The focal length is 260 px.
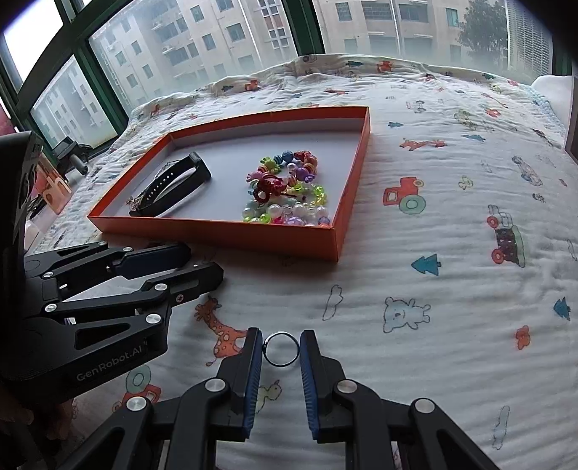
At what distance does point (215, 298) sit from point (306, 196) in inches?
4.11

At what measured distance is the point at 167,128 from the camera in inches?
18.57

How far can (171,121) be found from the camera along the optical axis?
49.7cm

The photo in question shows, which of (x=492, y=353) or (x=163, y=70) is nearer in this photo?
(x=492, y=353)

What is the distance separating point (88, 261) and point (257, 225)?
0.12m

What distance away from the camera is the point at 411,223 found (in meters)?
0.16

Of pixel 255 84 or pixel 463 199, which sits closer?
pixel 463 199

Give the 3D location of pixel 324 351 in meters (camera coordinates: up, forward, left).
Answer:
(-0.058, 0.120, -0.018)

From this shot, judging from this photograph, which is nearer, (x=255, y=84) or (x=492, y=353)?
(x=492, y=353)

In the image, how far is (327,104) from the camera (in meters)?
0.34

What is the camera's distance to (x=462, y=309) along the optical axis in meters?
0.11

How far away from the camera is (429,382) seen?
0.09 m

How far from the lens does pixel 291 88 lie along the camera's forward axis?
1.372 ft

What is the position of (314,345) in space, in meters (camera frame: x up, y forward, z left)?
(-0.045, 0.098, -0.011)

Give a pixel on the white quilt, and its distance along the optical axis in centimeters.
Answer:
(467, 295), 11.8 centimeters

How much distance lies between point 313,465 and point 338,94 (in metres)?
0.44

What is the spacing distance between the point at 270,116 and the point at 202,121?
7.84 inches

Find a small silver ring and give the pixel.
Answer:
(281,348)

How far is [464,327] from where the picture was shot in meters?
0.11
